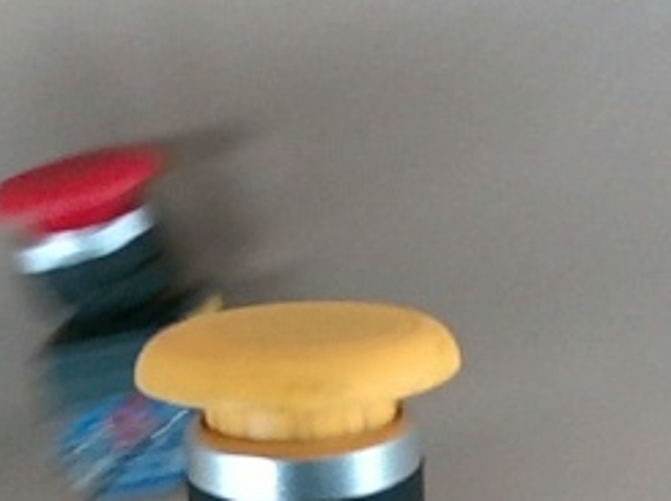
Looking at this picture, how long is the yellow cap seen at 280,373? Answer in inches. roughly 1.5 inches
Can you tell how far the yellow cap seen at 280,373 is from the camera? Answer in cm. roughly 12.6 centimeters
